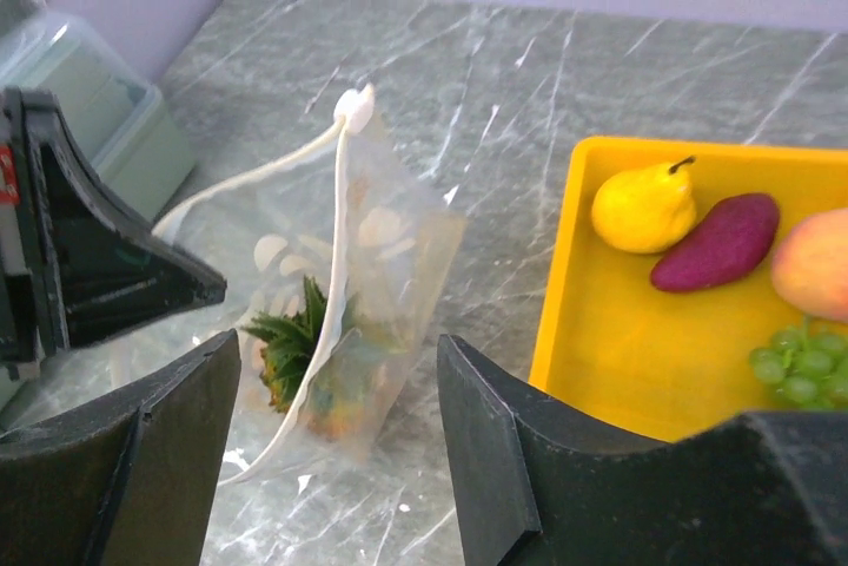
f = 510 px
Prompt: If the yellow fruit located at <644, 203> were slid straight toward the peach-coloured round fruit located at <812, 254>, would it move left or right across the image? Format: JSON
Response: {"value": "right"}

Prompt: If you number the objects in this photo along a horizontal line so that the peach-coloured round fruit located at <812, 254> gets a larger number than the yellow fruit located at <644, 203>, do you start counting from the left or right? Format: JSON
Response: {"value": "left"}

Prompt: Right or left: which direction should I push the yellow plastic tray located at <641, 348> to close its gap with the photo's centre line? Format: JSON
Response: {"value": "left"}

